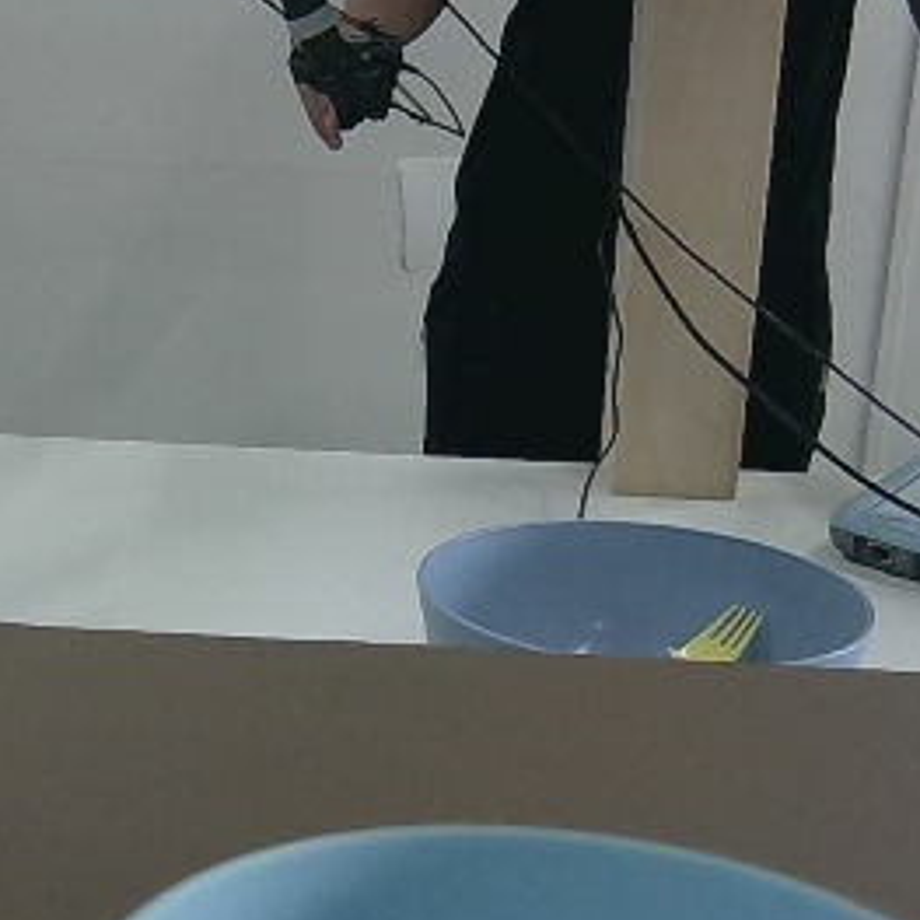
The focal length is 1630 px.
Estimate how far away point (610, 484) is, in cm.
120.8
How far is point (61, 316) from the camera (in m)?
2.478
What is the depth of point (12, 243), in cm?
244.6
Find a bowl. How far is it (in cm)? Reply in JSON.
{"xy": [575, 585], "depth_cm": 78.3}
